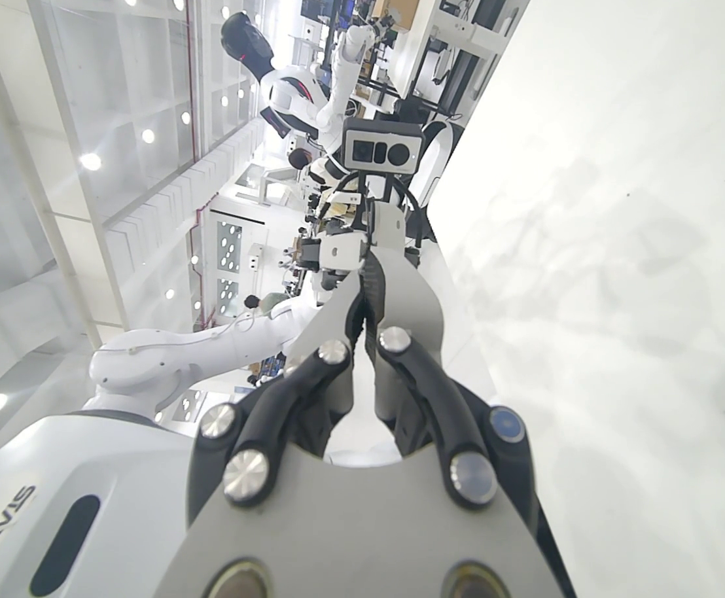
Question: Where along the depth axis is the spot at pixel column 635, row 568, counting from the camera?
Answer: ~163mm

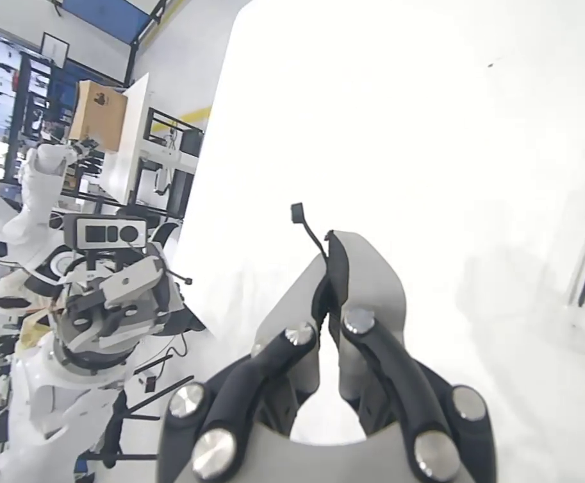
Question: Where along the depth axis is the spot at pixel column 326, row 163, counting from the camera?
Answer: ~334mm

